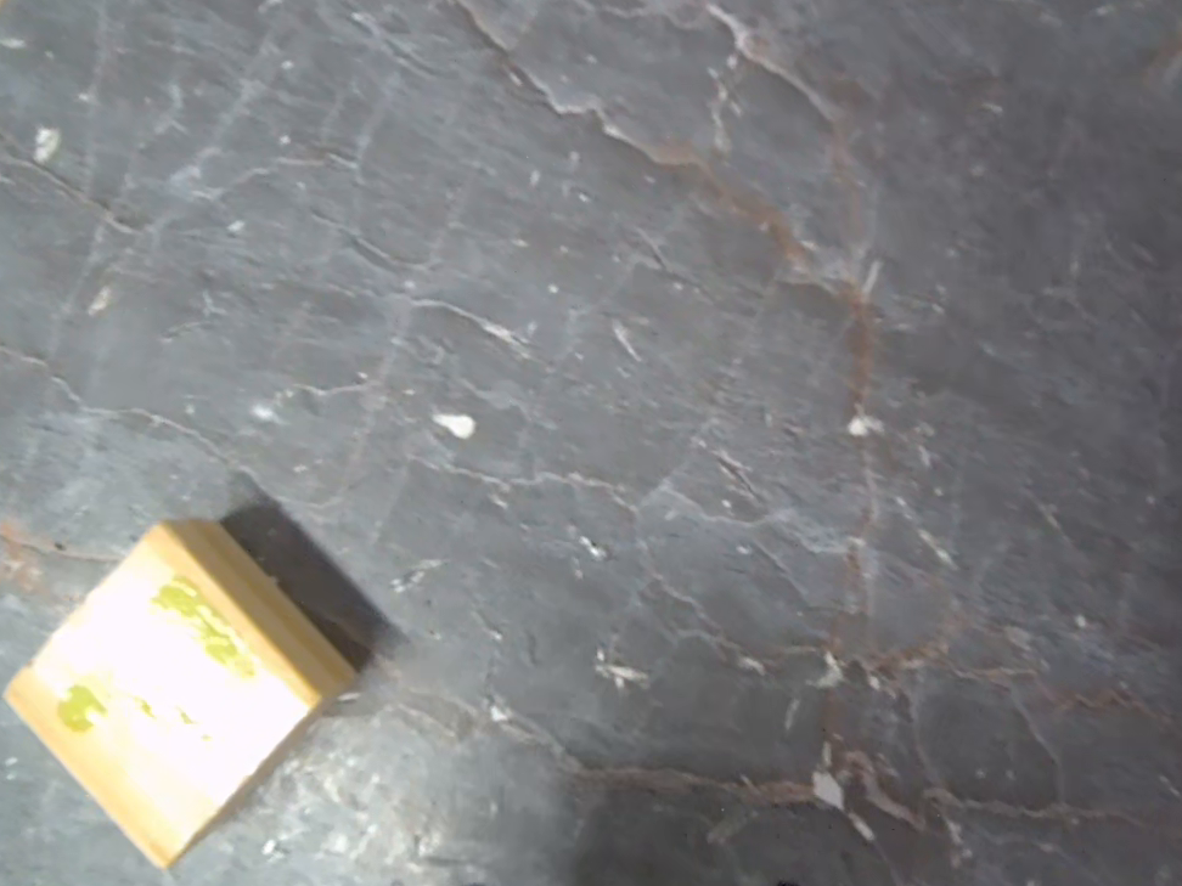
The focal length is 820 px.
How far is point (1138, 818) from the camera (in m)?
0.116
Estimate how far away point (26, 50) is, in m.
0.119
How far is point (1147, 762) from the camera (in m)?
0.116
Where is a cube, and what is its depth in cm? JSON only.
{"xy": [186, 667], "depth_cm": 10.3}
